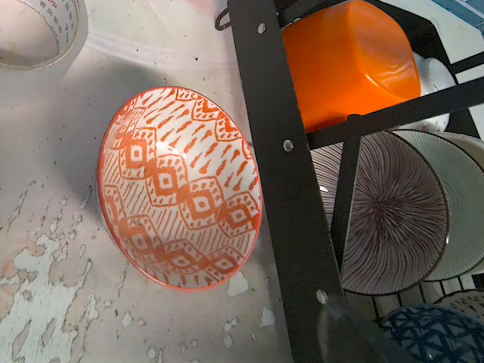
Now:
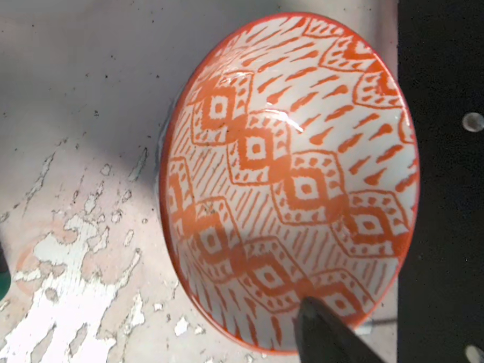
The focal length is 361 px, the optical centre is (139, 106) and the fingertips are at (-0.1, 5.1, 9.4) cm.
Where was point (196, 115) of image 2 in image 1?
[122, 158]
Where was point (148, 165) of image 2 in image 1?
[93, 197]
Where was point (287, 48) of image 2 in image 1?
[170, 109]
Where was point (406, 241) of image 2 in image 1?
[259, 219]
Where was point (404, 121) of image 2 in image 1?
[244, 145]
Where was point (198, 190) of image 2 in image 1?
[128, 209]
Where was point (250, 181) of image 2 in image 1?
[164, 204]
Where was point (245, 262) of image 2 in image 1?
[165, 255]
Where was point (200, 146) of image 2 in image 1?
[127, 180]
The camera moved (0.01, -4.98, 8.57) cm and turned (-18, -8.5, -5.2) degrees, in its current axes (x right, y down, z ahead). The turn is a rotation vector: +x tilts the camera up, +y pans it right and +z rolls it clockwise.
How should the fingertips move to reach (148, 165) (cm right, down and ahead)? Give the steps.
In image 1: (93, 197)
Lens distortion: small
Without the rotation = (93, 197) rotated by (18, 8.5, 5.2) degrees = (145, 79)
Parallax in y = 79 − 165 = -86 px
Pixels from centre = 79 − 106 = -27 px
Depth = (focal length × move down − pixels from centre × move ahead) / parallax = (361 × (-4.98) − (-27) × 8.57) / (-86) = (-1797.78 − (-231.39)) / (-86) = -1566.39 / (-86) = 18.2 cm
Right of the camera ≈ 0.5 cm
Down from the camera ≈ 2.8 cm
Offset = (right, down, depth) − fingertips = (0.5, 2.8, 18.2) − (-0.1, 5.1, 9.4) = (0.6, -2.3, 8.8) cm
Between the fingers? no
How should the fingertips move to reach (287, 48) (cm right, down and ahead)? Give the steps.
In image 1: (170, 109)
Lens distortion: small
Without the rotation = (170, 109) rotated by (18, 8.5, 5.2) degrees = (233, -4)
Parallax in x = 233 − 287 = -54 px
Pixels from centre = 233 − 139 = 94 px
Depth = (focal length × move right − pixels from centre × move ahead) / parallax = (361 × 0.01 − 94 × 8.57) / (-54) = (3.61 − 805.58) / (-54) = -801.97 / (-54) = 14.9 cm
Right of the camera ≈ 6.1 cm
Down from the camera ≈ -2.2 cm
Offset = (right, down, depth) − fingertips = (6.1, -2.2, 14.9) − (-0.1, 5.1, 9.4) = (6.2, -7.3, 5.5) cm
Between the fingers? no
